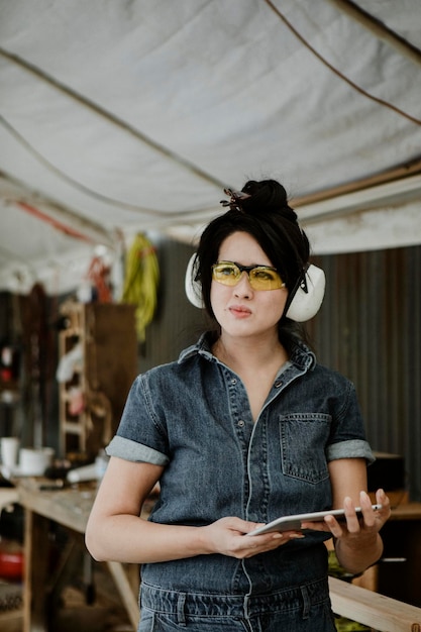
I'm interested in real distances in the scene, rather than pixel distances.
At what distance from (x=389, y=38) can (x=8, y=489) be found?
3729 millimetres

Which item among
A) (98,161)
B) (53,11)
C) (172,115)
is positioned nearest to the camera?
(53,11)

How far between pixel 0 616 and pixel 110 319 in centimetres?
195

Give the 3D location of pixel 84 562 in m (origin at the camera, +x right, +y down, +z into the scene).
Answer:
(-0.90, 1.77, 5.98)

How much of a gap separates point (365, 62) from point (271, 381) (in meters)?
1.33

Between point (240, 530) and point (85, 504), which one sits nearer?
point (240, 530)

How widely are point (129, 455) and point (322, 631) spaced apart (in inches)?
21.9

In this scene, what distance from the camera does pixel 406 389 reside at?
3.62 m

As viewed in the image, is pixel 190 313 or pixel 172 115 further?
pixel 190 313

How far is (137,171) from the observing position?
443cm

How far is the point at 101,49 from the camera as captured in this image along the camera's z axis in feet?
10.4

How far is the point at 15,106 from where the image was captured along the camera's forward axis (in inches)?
161

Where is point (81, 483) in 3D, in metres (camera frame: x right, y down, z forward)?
(-0.70, 0.90, 4.52)

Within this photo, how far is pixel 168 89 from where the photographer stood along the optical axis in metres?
3.33

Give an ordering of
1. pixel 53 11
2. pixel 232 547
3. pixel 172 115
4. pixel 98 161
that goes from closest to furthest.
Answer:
pixel 232 547, pixel 53 11, pixel 172 115, pixel 98 161

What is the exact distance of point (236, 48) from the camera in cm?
287

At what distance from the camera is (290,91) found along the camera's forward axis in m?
3.00

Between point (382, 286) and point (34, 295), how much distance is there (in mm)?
4634

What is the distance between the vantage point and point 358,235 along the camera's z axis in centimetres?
381

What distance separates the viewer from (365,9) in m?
2.42

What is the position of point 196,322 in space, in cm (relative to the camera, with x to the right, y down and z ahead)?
(-4, 2, 221)

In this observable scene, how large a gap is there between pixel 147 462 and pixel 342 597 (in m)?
0.89

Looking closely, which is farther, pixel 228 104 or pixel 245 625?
pixel 228 104
